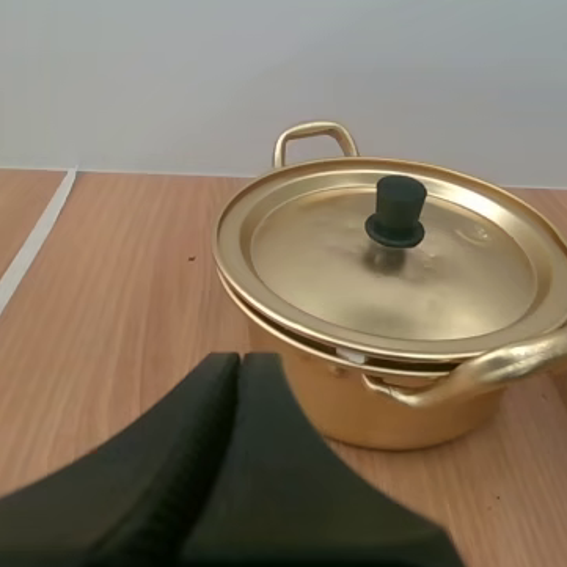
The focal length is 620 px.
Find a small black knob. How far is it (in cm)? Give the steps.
Position in the image: (393, 209)
Edge pixels: (392, 246), (402, 177)
Size in the image = √((402 - 392)² + (246 - 177)²) = 70 px
True size ≈ 3.2 cm
Distance = focal length · true size / size in the image = 620 · 3.2 / 70 = 28.3 cm
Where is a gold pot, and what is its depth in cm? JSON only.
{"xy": [399, 412], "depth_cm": 24.8}
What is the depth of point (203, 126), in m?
0.474
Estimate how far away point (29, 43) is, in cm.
43.5
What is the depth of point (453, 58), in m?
0.451
